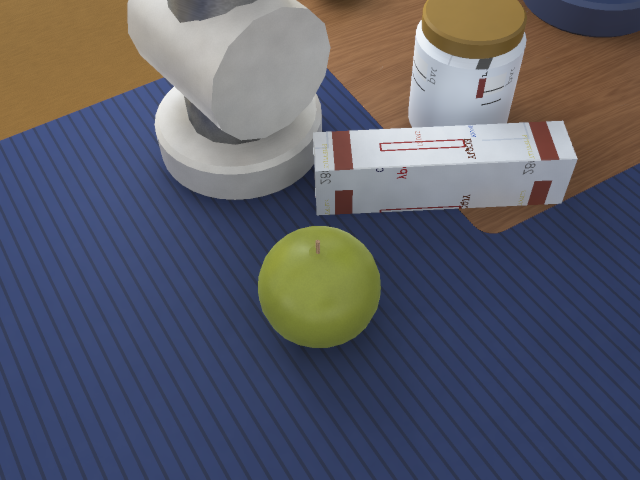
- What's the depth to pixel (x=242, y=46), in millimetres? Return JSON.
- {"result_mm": 441}
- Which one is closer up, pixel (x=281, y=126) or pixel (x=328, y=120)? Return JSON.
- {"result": "pixel (x=281, y=126)"}
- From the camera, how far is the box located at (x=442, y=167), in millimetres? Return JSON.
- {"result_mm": 495}
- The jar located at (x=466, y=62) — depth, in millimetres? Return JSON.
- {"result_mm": 500}
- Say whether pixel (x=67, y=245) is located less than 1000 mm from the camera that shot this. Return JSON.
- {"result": true}
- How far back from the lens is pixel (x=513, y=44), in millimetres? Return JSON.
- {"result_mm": 498}
